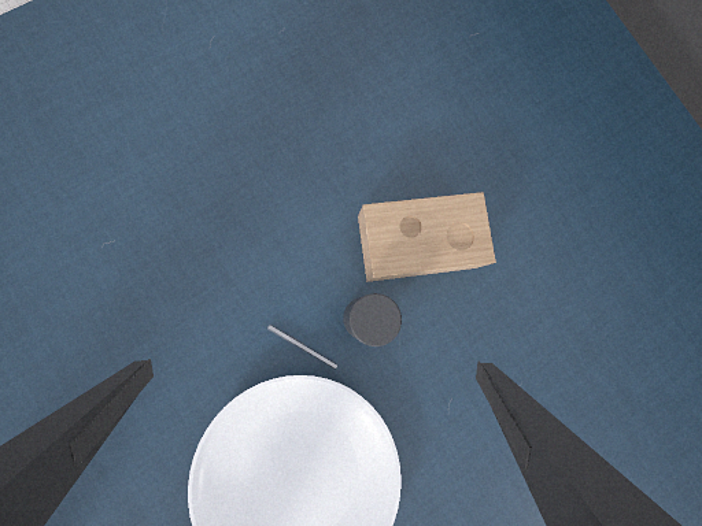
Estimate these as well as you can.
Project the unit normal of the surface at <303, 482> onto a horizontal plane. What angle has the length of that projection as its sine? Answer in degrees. approximately 0°
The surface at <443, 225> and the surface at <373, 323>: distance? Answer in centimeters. approximately 10 cm
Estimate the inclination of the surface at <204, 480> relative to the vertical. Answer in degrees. approximately 57°
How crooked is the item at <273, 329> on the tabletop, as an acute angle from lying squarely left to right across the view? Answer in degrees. approximately 31°
